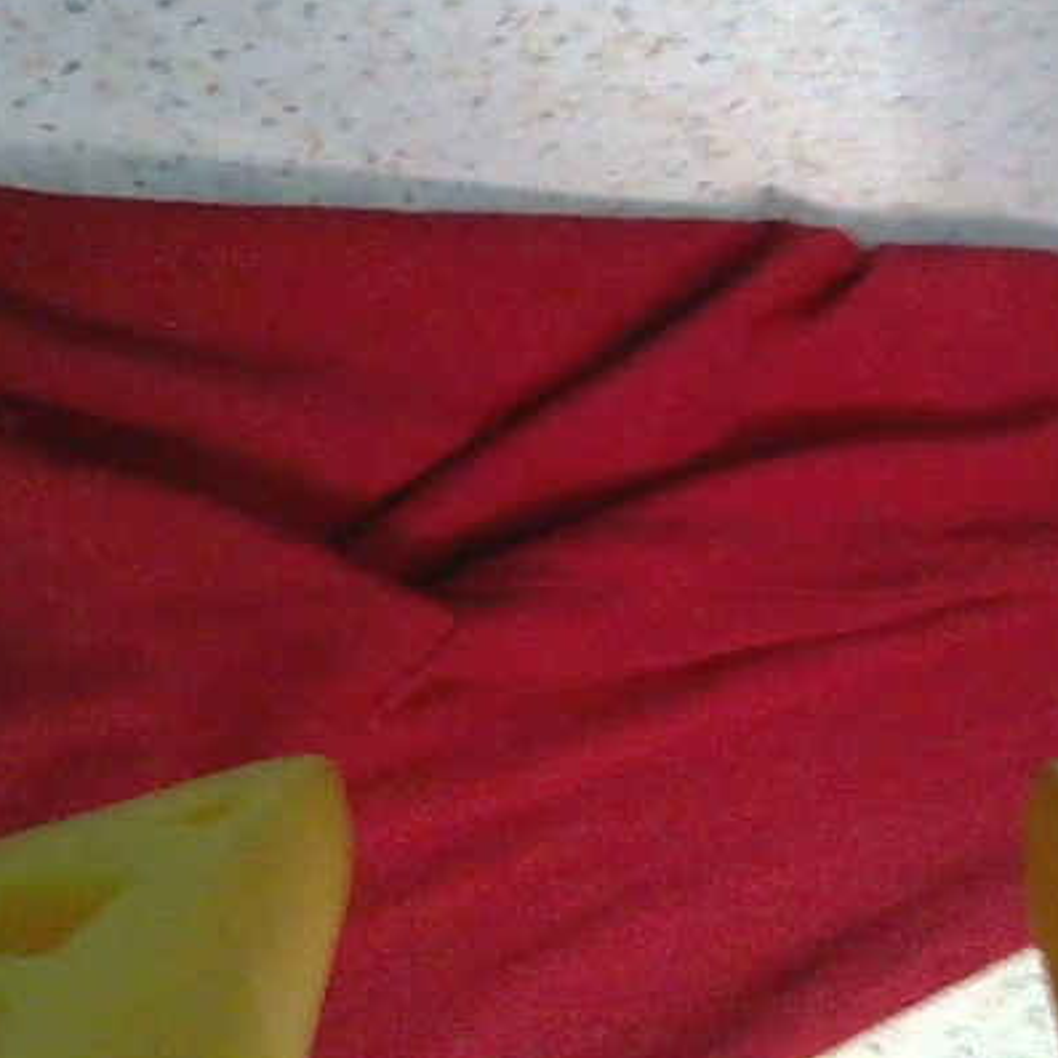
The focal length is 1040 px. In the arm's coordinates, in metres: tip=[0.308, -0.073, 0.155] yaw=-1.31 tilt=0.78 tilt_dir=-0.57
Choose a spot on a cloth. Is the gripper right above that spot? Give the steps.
Cloth: at (686, 568)
Going straight down, the gripper lands at: (303, 632)
Error right in the picture ≈ 0.097 m
Error up in the picture ≈ 0.005 m
Picture right, in the arm's axes = (cos(yaw), sin(yaw)) = (cos(-1.31), sin(-1.31)) = (0.258, -0.966)
Picture up, in the arm's axes = (-sin(yaw), cos(yaw)) = (0.966, 0.258)
Move = error right * picture right + error up * picture up = 0.097 * (0.258, -0.966) + 0.005 * (0.966, 0.258) = (0.030, -0.092) m
New position = tip + move = (0.308, -0.073) + (0.030, -0.092) = (0.338, -0.165) m
Length of the move = sqrt(0.030^2 + (-0.092)^2) = 0.097 m
Lined up (within 0.02 m)? 0.097 >= 0.02, so no
